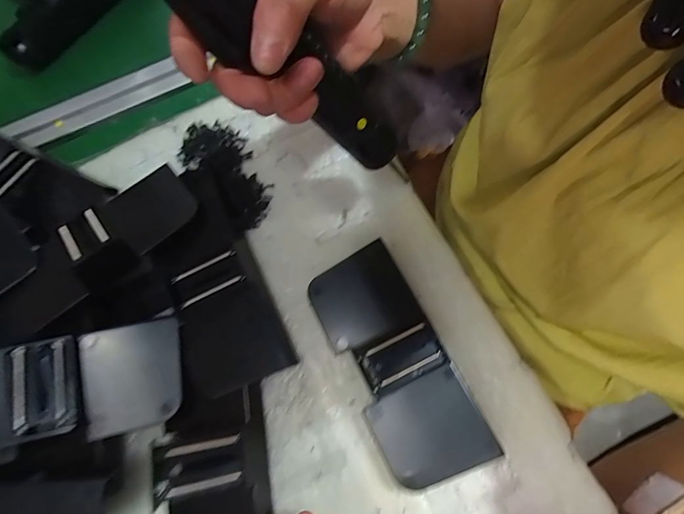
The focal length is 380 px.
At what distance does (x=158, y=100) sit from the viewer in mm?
382

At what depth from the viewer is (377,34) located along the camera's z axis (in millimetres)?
224

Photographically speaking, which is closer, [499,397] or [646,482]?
[499,397]

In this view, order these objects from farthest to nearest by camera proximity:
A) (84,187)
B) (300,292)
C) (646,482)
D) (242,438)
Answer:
1. (646,482)
2. (84,187)
3. (300,292)
4. (242,438)

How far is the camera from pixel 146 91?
1.254ft

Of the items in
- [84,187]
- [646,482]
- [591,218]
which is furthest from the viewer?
[646,482]

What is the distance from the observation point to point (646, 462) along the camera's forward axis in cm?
78.5

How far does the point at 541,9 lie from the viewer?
0.18 meters

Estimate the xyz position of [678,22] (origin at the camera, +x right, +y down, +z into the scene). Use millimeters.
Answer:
(121, -85, 136)

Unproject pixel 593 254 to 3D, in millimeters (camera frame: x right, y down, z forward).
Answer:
(135, -1, 203)

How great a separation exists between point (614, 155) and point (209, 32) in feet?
0.65

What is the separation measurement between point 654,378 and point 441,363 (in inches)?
5.91

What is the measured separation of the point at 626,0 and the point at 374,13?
4.74 inches

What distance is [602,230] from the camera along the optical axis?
0.624 ft

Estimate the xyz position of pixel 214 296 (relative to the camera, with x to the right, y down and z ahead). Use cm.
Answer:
(-9.3, 2.9, 27.8)

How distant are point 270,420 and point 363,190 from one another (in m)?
0.20

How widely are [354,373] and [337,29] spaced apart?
224 millimetres

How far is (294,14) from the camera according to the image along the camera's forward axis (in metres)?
0.17

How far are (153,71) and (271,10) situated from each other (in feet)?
0.94

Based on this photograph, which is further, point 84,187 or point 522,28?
point 84,187

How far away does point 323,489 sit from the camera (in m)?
0.26

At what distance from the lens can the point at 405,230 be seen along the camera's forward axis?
0.31m

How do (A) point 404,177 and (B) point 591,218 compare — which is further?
(A) point 404,177
